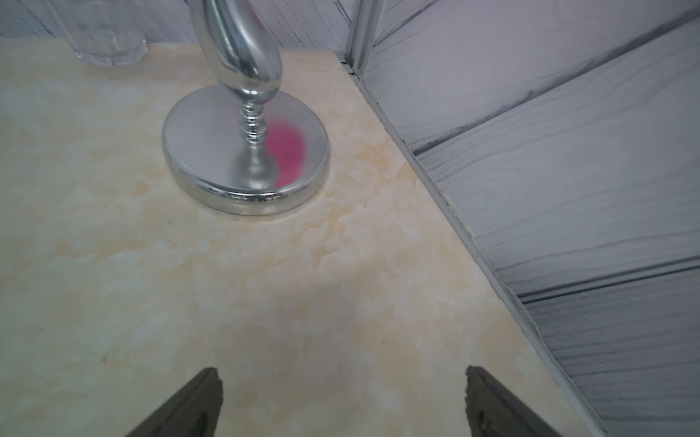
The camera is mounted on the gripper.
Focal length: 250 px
**Question:** The surface at (333, 307) is it farther from camera than the surface at (637, 272)?
**Answer:** No

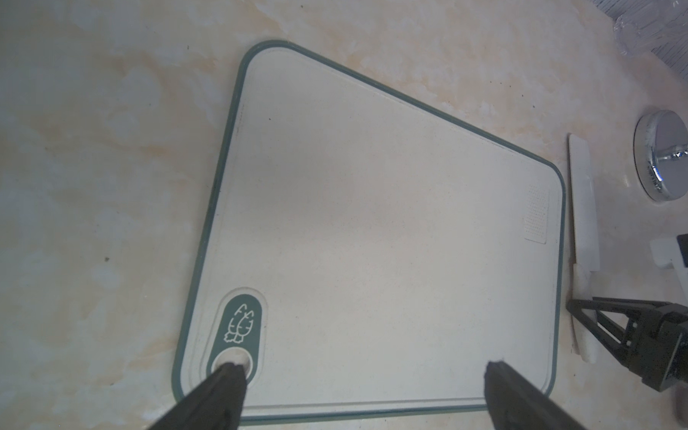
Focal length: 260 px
**Question:** The surface at (488, 122) is it farther from camera than the surface at (597, 231)?
**Answer:** No

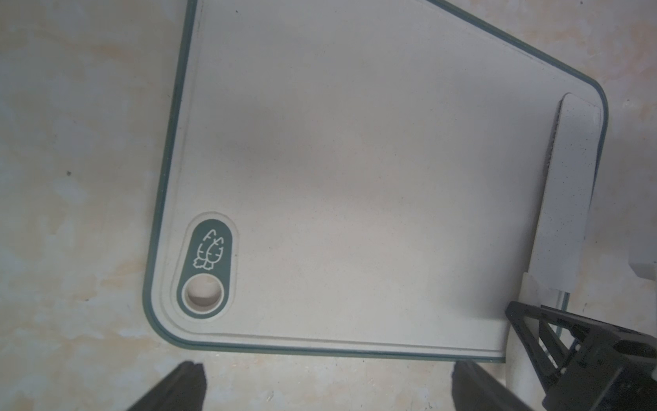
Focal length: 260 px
**Question:** The surface at (353, 104) is it farther from camera than the surface at (123, 163)?
**Answer:** Yes

